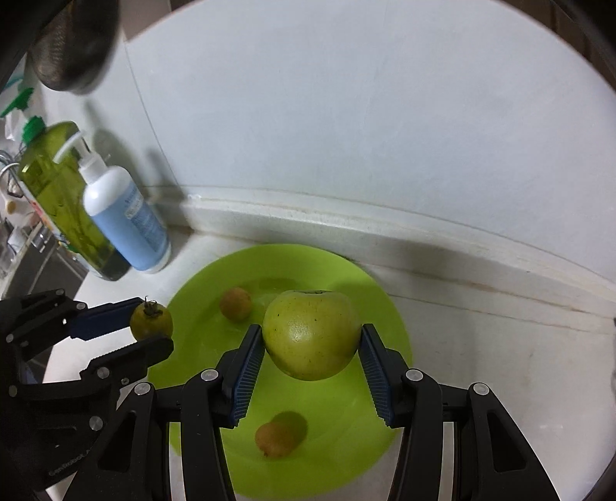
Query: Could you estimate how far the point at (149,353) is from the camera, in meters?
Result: Approximately 0.099m.
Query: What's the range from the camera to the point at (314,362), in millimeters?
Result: That's 95mm.
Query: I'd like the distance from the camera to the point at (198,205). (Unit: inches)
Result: The camera is 9.6in from the point at (198,205).
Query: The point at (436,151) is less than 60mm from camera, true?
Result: No
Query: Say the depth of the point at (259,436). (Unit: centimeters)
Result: 12.0cm.
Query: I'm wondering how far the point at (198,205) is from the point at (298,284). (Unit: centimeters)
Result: 14.4cm or so.
